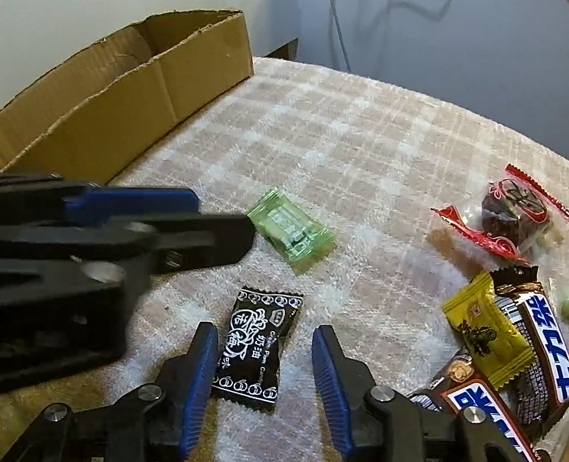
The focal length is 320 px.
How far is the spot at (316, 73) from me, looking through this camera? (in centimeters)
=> 26 centimeters
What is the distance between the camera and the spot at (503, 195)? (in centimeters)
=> 13 centimeters
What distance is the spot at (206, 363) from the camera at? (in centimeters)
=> 9 centimeters
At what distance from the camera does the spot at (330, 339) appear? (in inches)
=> 4 inches
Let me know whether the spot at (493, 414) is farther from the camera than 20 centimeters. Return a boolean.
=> false
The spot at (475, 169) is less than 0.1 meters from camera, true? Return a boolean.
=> false
